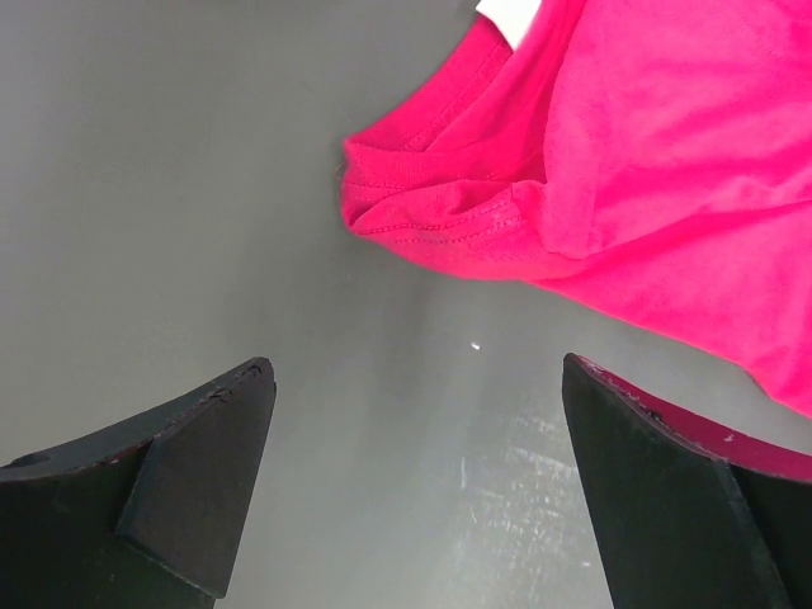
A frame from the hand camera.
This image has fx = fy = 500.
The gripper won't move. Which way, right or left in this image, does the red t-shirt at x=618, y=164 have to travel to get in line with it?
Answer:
left
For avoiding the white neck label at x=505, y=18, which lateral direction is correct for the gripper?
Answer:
left
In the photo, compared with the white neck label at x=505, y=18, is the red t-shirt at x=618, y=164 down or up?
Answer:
down
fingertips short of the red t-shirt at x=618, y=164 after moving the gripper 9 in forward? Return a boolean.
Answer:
false
